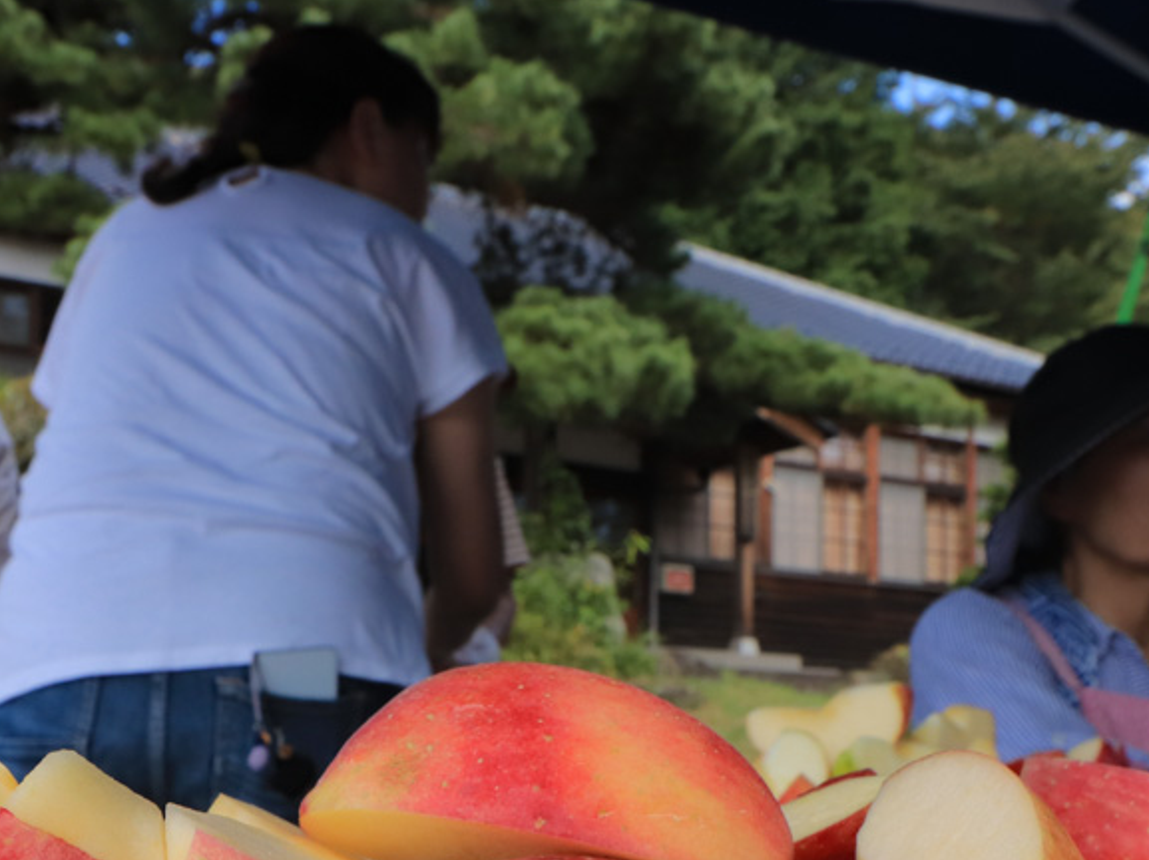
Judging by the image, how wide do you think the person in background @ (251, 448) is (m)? 0.401
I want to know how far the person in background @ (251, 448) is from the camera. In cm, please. 163.8
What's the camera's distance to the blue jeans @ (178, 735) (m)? 1.616
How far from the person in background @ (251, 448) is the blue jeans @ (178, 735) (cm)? 24.6
